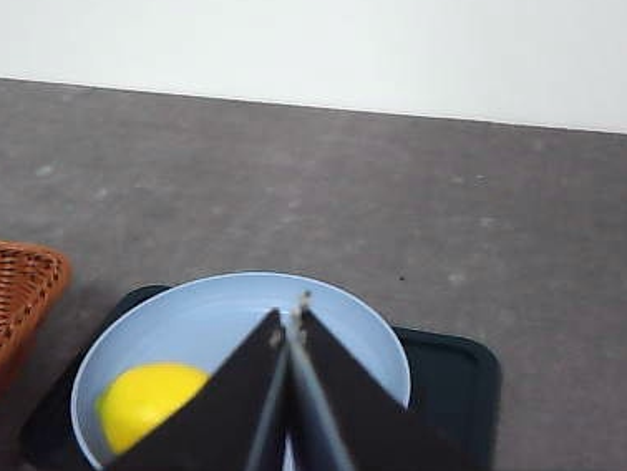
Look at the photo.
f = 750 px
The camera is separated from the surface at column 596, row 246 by 61 cm.
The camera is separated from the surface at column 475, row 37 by 75 cm.
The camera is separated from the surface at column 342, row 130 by 78 cm.
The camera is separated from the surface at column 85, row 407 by 43 cm.
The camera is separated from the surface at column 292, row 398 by 12 cm.
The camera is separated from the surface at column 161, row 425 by 9 cm.
